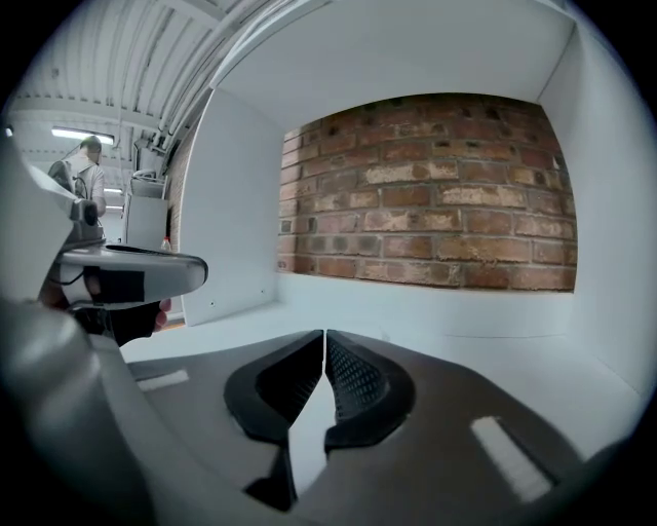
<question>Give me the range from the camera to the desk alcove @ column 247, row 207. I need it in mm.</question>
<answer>about 323 mm</answer>
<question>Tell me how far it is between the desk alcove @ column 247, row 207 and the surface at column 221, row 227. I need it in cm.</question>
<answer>about 8.2 cm</answer>
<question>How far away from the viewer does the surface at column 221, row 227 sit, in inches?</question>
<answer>about 10.7 in</answer>
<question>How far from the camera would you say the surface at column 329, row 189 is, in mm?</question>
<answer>about 413 mm</answer>
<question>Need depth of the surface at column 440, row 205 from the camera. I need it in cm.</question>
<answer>about 28.9 cm</answer>
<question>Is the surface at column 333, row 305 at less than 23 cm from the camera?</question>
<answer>no</answer>
